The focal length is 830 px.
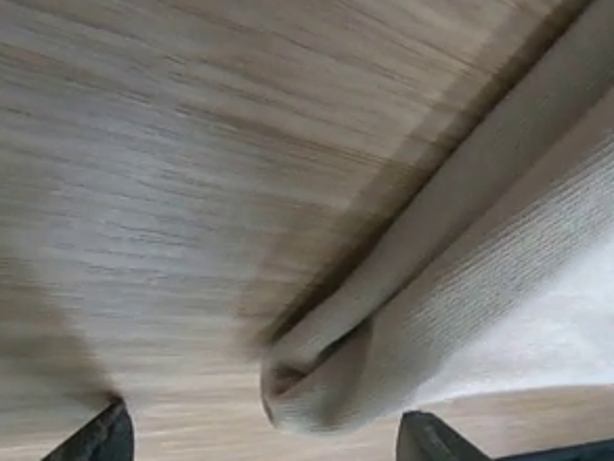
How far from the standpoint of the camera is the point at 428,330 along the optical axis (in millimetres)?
118

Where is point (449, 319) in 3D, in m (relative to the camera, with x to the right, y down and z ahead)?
(0.020, 0.013, 0.117)

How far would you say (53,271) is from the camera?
0.336ft

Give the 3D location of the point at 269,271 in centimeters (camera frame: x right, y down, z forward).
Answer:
(-0.6, 0.6, 12.5)

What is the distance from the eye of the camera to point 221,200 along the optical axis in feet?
0.34

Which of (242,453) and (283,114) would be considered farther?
(242,453)

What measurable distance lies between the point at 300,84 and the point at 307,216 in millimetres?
28

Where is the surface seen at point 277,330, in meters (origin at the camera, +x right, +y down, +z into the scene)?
(-0.005, 0.018, 0.144)

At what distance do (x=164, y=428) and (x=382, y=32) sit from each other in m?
0.10

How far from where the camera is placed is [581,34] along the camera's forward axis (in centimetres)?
10.1

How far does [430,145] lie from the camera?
114 millimetres

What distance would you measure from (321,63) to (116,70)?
0.075 ft

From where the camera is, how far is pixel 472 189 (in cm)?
11.2

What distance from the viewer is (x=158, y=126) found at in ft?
0.29

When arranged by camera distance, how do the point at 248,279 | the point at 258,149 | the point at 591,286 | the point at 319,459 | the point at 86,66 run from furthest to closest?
1. the point at 319,459
2. the point at 591,286
3. the point at 248,279
4. the point at 258,149
5. the point at 86,66

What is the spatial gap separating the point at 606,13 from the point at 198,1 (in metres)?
0.05

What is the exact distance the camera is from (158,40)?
80 millimetres

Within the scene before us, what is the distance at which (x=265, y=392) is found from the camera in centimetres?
14.2

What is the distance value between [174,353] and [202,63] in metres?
0.06

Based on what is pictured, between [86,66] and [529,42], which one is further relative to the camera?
[529,42]

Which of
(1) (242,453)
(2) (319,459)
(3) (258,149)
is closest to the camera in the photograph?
(3) (258,149)

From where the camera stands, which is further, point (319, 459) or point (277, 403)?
point (319, 459)

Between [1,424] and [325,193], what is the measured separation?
0.07 metres
